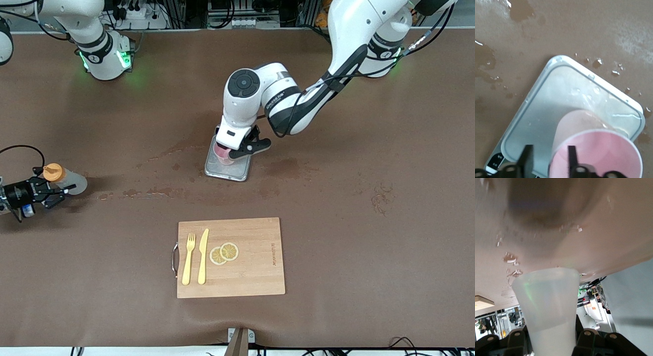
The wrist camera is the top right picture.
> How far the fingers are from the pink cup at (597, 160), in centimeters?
About 7.5 cm.
